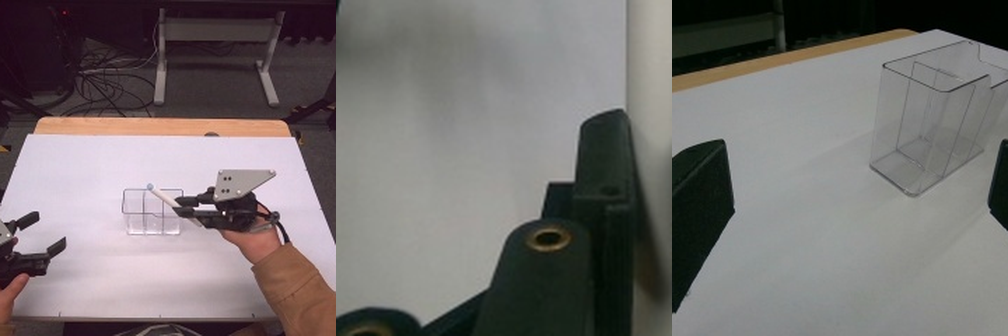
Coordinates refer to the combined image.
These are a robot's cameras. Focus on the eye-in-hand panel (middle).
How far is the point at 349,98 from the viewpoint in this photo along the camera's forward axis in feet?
1.29

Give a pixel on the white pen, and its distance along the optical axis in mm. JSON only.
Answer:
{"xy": [658, 27], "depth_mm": 94}

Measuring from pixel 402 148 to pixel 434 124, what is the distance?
0.03 m

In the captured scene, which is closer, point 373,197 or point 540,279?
point 540,279

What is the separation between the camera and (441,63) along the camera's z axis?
41.9cm

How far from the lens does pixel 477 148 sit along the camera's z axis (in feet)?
1.18

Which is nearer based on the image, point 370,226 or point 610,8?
point 370,226

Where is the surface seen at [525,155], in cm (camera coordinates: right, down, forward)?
(1.5, -0.8, 35.5)

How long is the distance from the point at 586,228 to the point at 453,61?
365mm

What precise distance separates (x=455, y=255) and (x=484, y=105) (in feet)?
0.41

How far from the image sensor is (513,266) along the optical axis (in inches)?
2.55

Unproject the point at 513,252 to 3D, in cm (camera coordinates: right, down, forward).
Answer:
(0.1, 1.0, 6.8)

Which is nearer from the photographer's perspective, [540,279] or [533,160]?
[540,279]

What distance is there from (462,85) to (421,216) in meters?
0.12

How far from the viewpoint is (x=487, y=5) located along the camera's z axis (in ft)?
1.56

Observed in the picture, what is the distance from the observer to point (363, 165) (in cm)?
35.0

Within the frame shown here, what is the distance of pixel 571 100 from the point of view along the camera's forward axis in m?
0.39

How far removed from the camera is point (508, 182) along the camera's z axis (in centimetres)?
34.0
